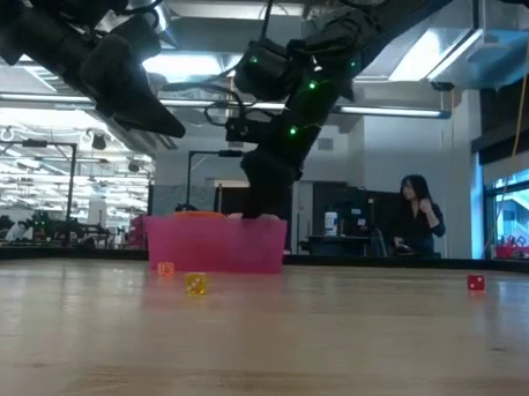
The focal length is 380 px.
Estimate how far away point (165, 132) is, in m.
0.45
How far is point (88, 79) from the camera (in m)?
0.35
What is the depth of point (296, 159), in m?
0.48
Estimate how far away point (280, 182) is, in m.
0.42
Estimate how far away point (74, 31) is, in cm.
41.6
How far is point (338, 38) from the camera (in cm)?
44.3
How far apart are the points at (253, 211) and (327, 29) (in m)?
0.24
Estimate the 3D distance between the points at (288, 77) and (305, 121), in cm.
6.3
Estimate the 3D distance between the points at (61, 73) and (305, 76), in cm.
27.6
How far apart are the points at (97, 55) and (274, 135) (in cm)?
22.0
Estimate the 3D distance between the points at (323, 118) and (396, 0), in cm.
16.1
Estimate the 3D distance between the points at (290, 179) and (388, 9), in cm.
24.2
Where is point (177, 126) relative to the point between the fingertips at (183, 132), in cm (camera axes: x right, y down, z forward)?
-0.4, -0.4, -1.1
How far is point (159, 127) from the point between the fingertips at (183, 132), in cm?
2.9
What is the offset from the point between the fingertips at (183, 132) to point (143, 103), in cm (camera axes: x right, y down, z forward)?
-3.9, -2.8, -2.4
